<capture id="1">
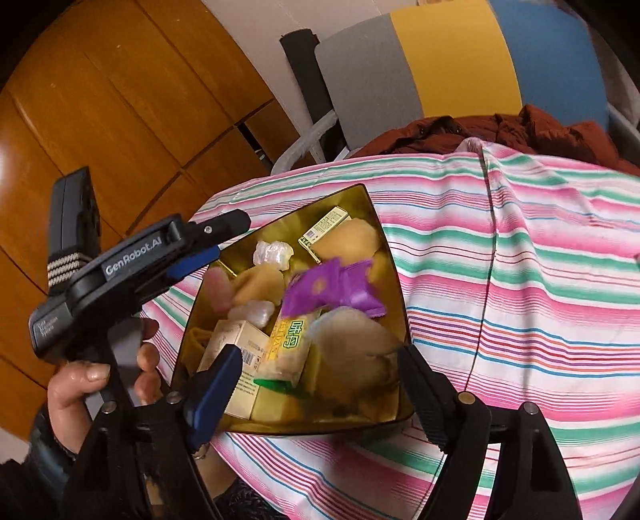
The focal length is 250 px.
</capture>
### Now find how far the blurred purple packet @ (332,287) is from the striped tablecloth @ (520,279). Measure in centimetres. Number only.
18.3

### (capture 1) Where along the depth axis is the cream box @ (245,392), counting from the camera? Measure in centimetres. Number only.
22.4

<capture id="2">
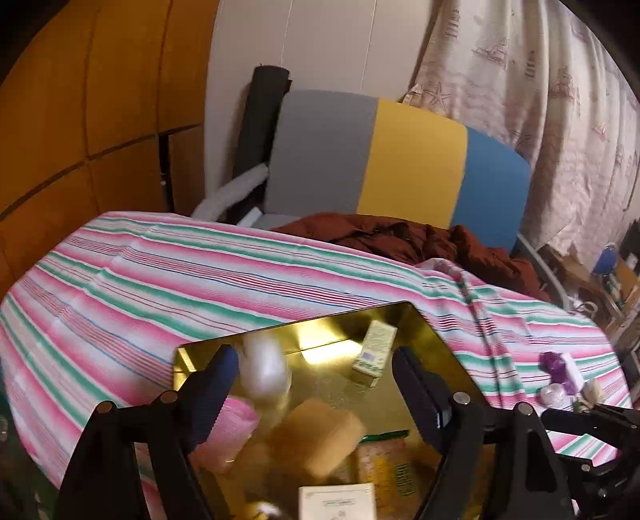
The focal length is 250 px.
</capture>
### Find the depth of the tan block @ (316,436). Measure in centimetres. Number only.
16.8

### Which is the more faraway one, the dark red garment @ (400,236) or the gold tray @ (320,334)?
dark red garment

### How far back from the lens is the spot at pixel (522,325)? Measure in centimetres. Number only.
34.9

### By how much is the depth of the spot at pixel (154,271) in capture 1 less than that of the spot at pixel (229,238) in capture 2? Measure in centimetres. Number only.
33.6

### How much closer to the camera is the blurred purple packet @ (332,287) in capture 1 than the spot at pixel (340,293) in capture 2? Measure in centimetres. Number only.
14.2

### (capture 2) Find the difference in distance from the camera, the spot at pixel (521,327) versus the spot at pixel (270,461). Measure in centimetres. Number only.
17.3

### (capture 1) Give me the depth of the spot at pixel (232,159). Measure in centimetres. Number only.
106.0

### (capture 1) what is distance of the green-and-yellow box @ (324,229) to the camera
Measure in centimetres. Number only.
30.7

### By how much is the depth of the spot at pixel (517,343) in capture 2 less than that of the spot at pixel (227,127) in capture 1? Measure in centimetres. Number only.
69.0

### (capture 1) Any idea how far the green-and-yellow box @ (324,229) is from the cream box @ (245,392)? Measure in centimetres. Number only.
21.3

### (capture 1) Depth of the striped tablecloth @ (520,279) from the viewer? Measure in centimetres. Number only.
17.3

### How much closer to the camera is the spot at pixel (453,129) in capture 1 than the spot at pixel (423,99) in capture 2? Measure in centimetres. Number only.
34.0

